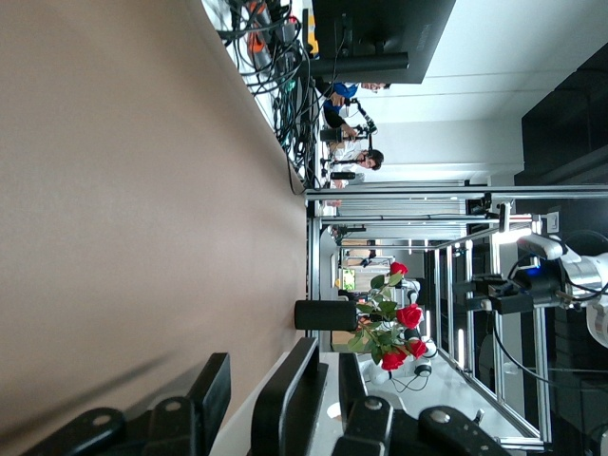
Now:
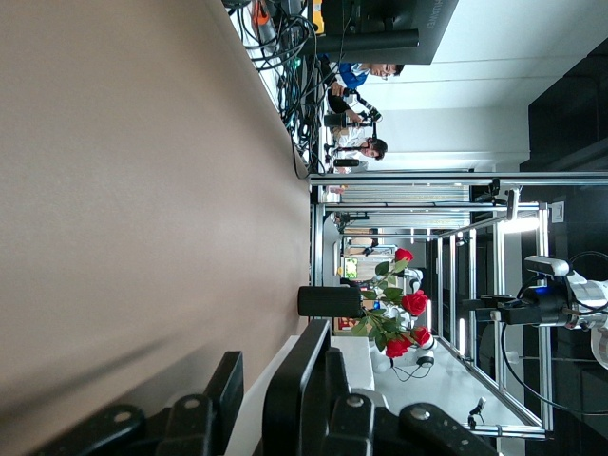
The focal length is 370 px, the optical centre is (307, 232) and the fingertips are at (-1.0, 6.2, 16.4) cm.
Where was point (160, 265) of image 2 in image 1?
[159, 283]
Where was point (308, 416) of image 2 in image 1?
[294, 431]
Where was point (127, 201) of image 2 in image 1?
[127, 224]
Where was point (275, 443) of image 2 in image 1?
[262, 454]
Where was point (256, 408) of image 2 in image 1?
[245, 421]
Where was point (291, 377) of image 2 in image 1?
[280, 394]
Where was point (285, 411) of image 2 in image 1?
[274, 424]
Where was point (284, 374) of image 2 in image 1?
[274, 391]
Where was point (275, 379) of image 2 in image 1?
[263, 393]
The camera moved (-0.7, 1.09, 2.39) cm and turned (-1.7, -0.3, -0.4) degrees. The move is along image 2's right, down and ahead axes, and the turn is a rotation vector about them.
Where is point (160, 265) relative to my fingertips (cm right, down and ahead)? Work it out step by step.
In image 1: (159, 283)
Lens distortion: small
With the camera's turn undone = (159, 283) rotated by (1.7, 0.3, 0.4) degrees = (161, 271)
Shift in y = 271 - 265 = 6 px, too small to triangulate
Depth by eye ≈ 34.2 cm
Right of the camera = (x - centre x) * depth / focal length = (160 - 307) * 34.2 / 370 = -13.6 cm
Down from the camera = (y - centre y) * depth / focal length = (265 - 232) * 34.2 / 370 = 3.1 cm
From the fingertips = (right, down, depth) - fingertips = (-13.6, 3.1, 34.2) - (-1.0, 6.2, 16.4) = (-12.6, -3.1, 17.8) cm
Would closing now pinch that exact spot? no
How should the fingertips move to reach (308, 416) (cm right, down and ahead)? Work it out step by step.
In image 1: (294, 431)
Lens distortion: small
With the camera's turn undone = (294, 431) rotated by (1.7, 0.3, 0.4) degrees = (295, 417)
Shift in x = 295 - 308 = -13 px
Pixels from centre = 295 - 307 = -12 px
Depth = (focal length * move right - pixels from centre * move ahead) / shift = (370 * (-0.7) - (-12) * 2.39) / (-13) = (-259 - (-28.68)) / (-13) = -230.32 / (-13) = 17.7 cm
Right of the camera = (x - centre x) * depth / focal length = (308 - 307) * 17.7 / 370 = 0.0 cm
Down from the camera = (y - centre y) * depth / focal length = (416 - 232) * 17.7 / 370 = 8.8 cm
From the fingertips = (right, down, depth) - fingertips = (0.0, 8.8, 17.7) - (-1.0, 6.2, 16.4) = (1.0, 2.6, 1.3) cm
Would closing now pinch that exact spot? no
